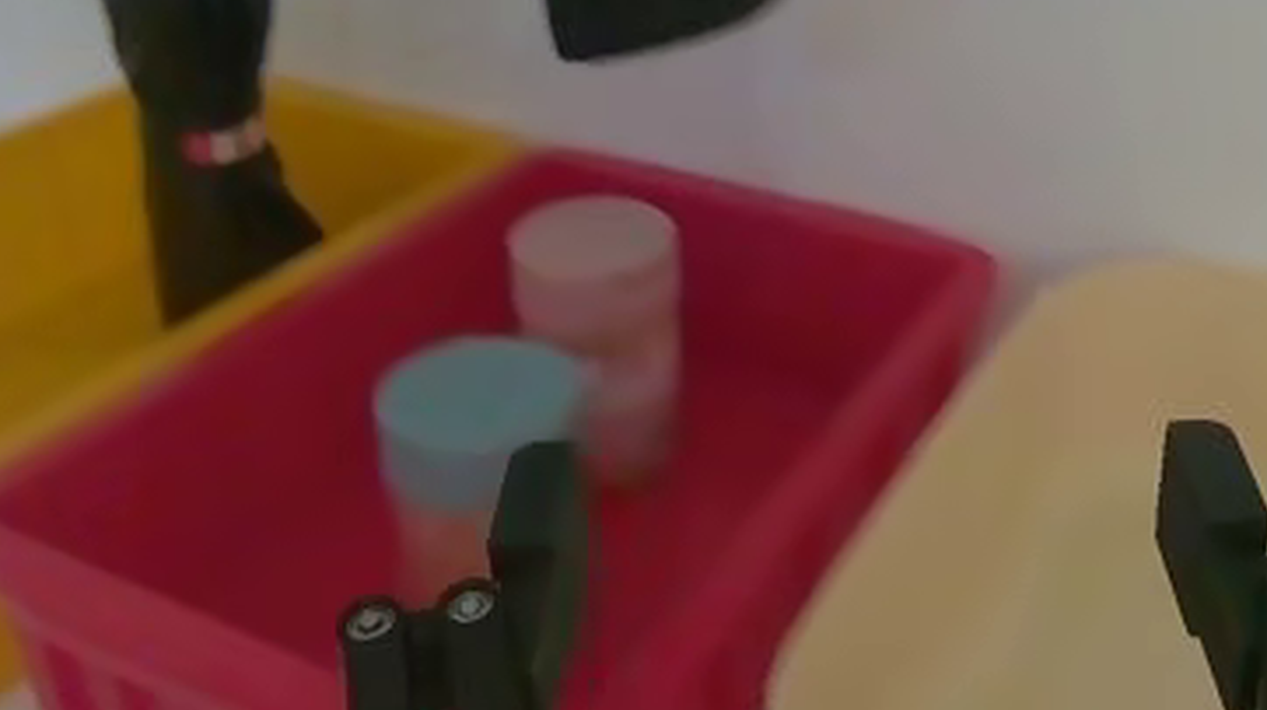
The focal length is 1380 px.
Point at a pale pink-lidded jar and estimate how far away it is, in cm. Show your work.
Pixel: (589, 260)
Opposite edges: (589, 201), (615, 483)
Size in pixels = sqrt((615 - 589)^2 + (483 - 201)^2) = 283 px
Real size: about 8.6 cm
Distance = focal length * real size / size in pixels = 1380 * 8.6 / 283 = 41.9 cm
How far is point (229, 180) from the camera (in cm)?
44.9
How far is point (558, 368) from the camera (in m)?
0.344
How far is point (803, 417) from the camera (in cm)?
45.8
